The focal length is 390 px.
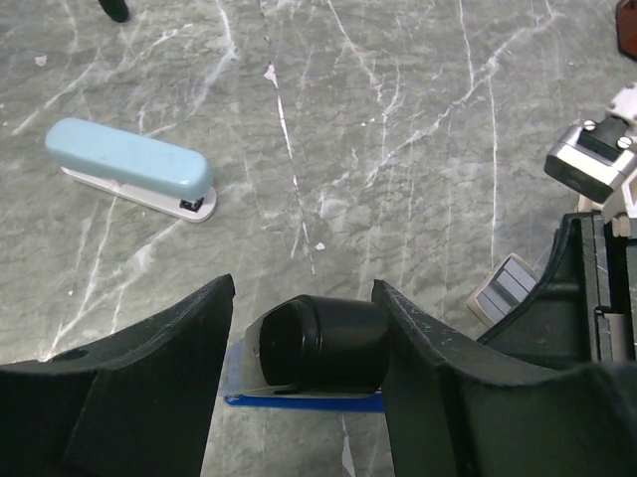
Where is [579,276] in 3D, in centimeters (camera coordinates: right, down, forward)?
(13.2, 1.8, 19.3)

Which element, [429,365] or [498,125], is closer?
[429,365]

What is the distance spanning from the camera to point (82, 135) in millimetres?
237

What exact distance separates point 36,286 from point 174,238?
8.7cm

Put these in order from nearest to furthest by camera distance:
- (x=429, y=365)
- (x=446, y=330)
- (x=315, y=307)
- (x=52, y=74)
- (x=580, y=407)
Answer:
(x=580, y=407)
(x=429, y=365)
(x=446, y=330)
(x=315, y=307)
(x=52, y=74)

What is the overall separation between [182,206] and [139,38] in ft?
0.544

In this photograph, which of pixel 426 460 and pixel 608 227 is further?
pixel 608 227

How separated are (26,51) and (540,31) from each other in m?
0.504

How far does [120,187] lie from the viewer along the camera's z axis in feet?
0.861

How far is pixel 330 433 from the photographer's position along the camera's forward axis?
24.1 cm

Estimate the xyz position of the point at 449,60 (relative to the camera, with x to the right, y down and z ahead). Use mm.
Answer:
(132, -181, 387)

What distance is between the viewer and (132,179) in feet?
0.775

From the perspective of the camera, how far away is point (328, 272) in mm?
279

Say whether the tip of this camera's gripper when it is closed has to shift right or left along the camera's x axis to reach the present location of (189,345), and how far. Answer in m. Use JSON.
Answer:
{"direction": "left", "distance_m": 0.027}

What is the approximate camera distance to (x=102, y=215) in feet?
0.861

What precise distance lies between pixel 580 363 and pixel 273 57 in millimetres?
319

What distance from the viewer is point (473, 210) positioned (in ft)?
1.065

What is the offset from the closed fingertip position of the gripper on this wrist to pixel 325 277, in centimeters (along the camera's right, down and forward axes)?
(1.2, 0.8, 12.8)

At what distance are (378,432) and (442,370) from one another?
8.05 inches

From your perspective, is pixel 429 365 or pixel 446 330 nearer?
pixel 429 365

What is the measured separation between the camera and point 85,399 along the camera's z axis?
0.056m

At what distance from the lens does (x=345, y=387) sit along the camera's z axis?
118 mm

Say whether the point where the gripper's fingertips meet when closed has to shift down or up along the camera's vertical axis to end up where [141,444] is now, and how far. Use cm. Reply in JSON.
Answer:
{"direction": "down", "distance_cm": 2.2}

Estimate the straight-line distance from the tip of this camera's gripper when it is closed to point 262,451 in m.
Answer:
0.137

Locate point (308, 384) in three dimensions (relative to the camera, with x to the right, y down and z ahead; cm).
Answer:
(-0.3, 4.2, 11.4)

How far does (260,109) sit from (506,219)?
22.5cm

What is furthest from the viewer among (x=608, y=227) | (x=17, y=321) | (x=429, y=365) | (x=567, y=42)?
(x=567, y=42)
